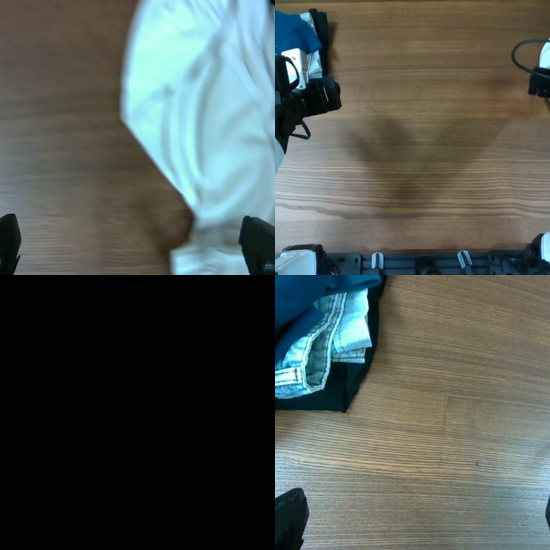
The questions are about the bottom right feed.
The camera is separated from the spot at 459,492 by 28.1 centimetres.
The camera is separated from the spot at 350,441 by 27.0 centimetres.
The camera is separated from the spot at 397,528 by 26.1 centimetres.
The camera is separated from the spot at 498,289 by 35.4 centimetres.
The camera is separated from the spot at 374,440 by 27.5 centimetres.
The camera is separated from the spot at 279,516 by 8.0 centimetres.
